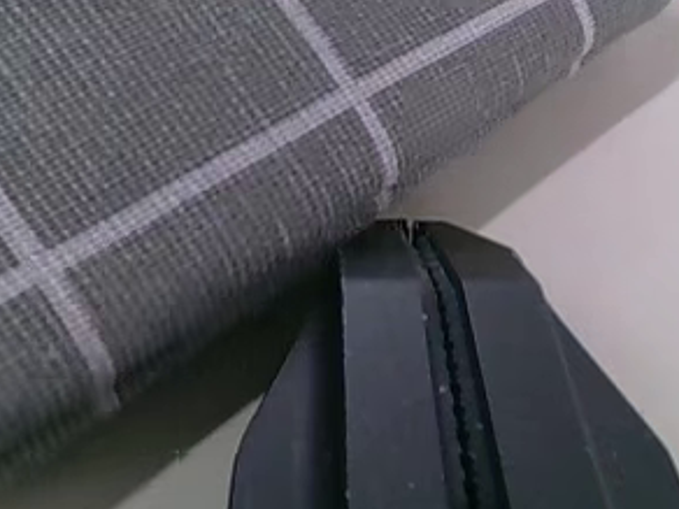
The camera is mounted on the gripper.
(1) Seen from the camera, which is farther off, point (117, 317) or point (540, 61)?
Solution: point (540, 61)
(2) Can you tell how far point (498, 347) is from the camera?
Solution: about 2.8 inches
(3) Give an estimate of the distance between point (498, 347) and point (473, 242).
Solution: about 0.7 inches
